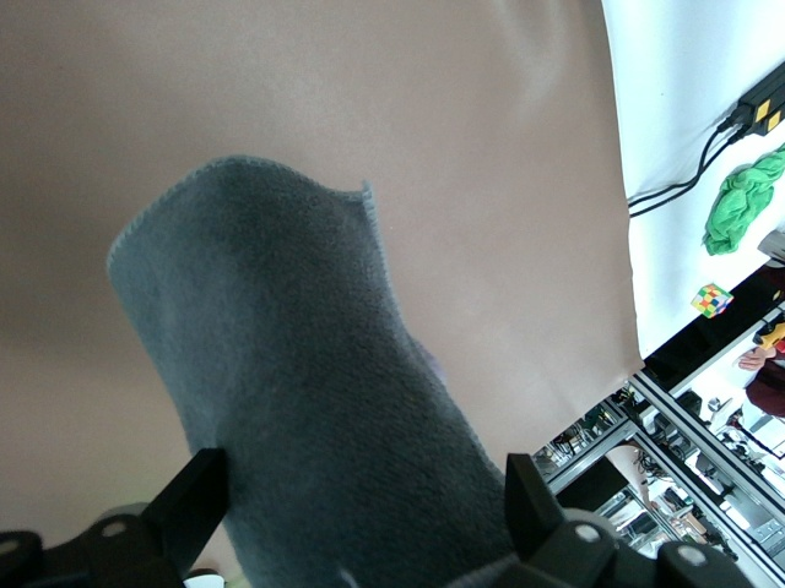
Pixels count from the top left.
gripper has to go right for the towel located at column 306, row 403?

nope

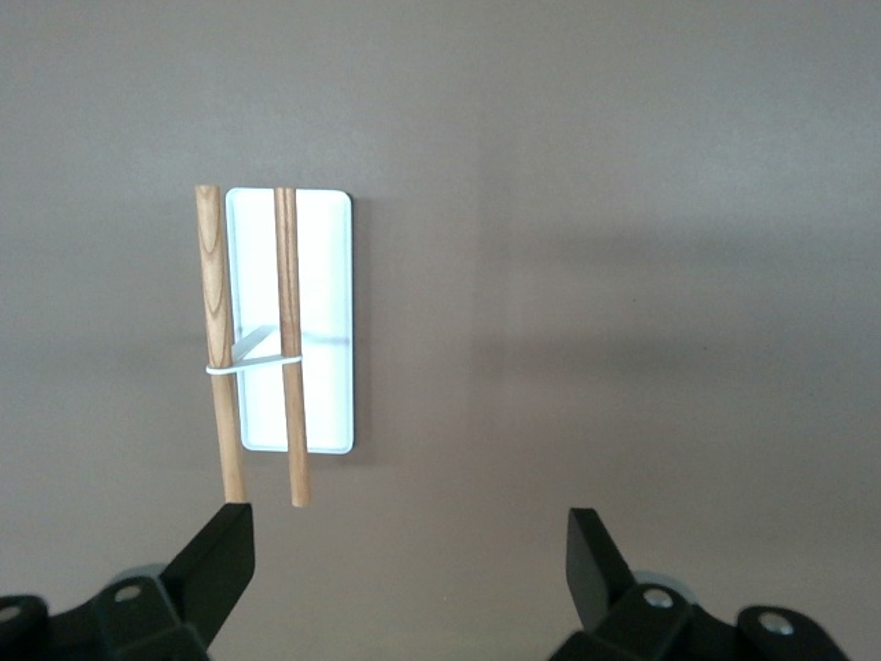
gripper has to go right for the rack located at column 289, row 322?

nope

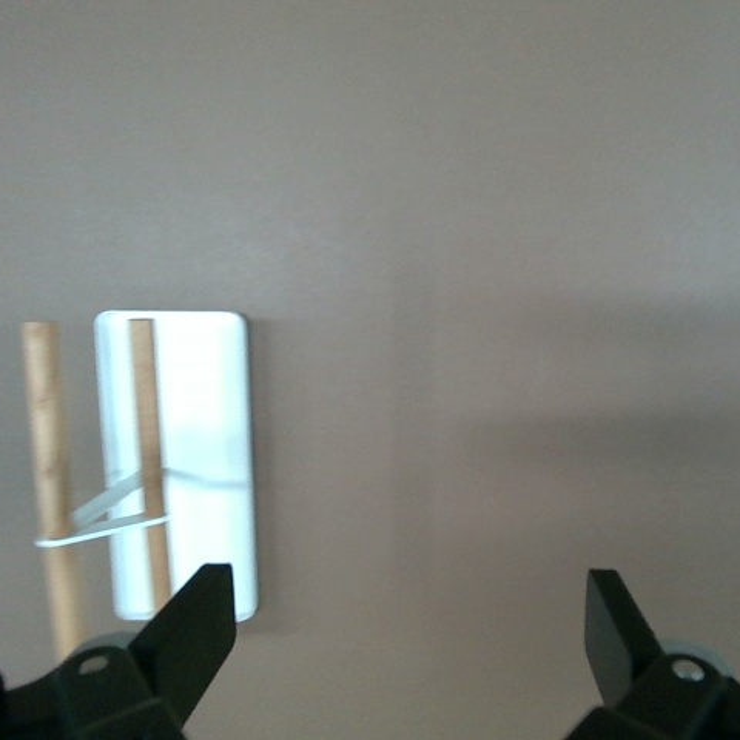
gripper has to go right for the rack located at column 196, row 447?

nope

